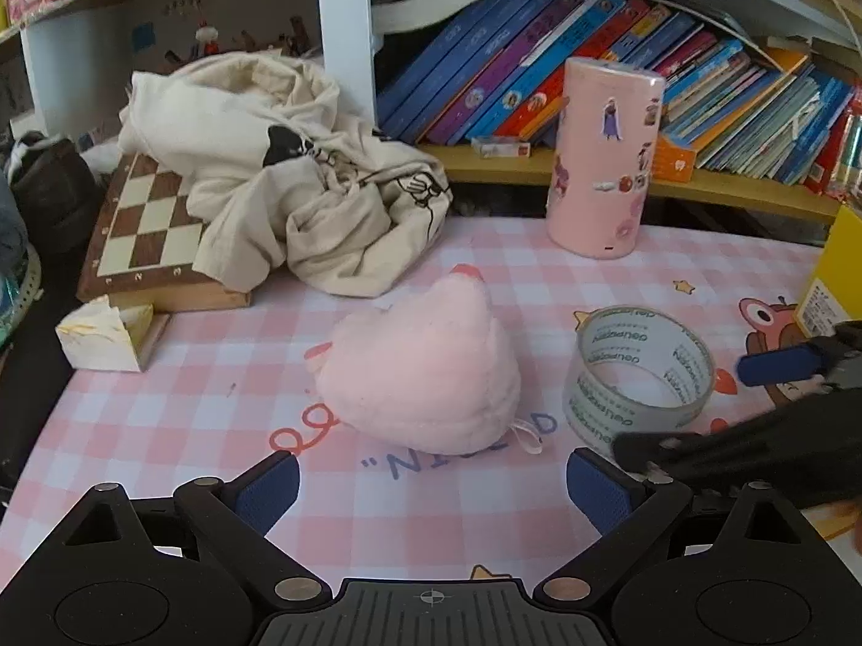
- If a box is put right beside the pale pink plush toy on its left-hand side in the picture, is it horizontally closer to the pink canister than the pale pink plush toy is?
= no
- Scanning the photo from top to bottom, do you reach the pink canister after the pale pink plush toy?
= no
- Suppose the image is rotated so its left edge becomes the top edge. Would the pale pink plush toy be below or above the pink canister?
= above
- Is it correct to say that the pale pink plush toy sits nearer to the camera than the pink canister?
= yes
